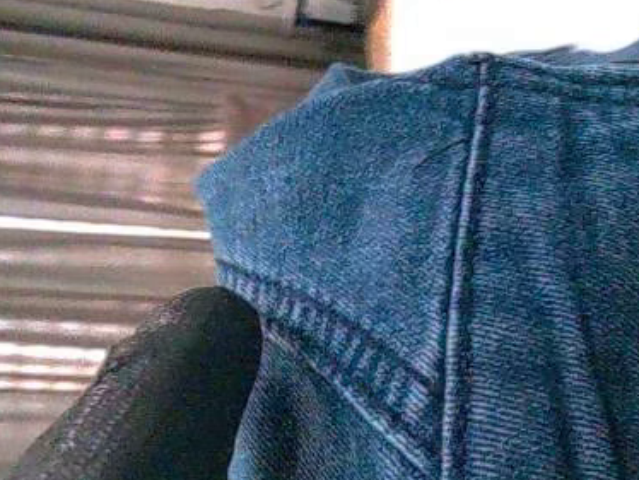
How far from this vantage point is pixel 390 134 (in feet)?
0.381

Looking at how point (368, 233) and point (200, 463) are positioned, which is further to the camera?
point (368, 233)

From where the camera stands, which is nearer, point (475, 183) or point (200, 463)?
point (200, 463)

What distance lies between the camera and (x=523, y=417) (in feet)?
0.289

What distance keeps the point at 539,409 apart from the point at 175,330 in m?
0.048

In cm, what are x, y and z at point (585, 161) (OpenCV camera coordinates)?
(4.1, -1.2, 10.3)

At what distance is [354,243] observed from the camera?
4.41 inches

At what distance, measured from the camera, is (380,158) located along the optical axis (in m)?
0.116

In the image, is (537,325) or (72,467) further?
(537,325)

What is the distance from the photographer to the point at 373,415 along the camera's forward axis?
0.096 meters

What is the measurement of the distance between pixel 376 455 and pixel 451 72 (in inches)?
2.43

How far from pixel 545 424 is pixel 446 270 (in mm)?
26

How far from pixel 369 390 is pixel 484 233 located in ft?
0.094

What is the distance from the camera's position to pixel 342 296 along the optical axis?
0.357 feet

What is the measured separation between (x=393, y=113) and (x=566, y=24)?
0.148 meters

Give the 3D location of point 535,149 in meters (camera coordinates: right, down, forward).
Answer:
(0.033, -0.014, 0.105)

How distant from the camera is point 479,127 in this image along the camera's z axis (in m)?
0.108

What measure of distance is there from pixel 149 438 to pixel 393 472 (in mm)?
36

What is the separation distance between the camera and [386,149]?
4.54 inches

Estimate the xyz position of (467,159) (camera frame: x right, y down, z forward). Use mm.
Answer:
(23, -12, 107)

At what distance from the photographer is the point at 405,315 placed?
0.100 meters
